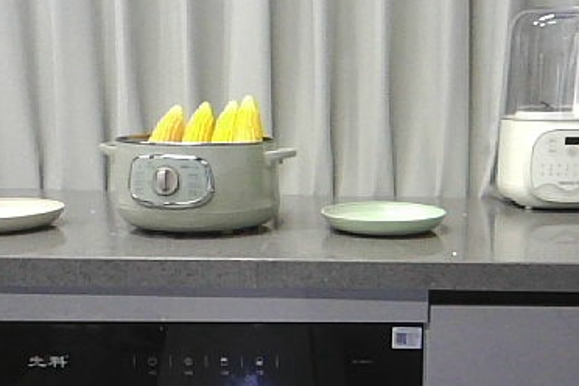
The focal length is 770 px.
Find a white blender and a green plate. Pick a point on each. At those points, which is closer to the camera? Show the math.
White blender: at (554, 140), depth: about 139.8 cm
Green plate: at (388, 223), depth: about 113.5 cm
Comparison: 113.5 < 139.8
Closer to the camera: green plate
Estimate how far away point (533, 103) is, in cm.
153.9
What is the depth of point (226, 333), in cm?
103.5
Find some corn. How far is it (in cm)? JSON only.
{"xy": [167, 129], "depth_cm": 122.6}
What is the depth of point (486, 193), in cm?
162.6
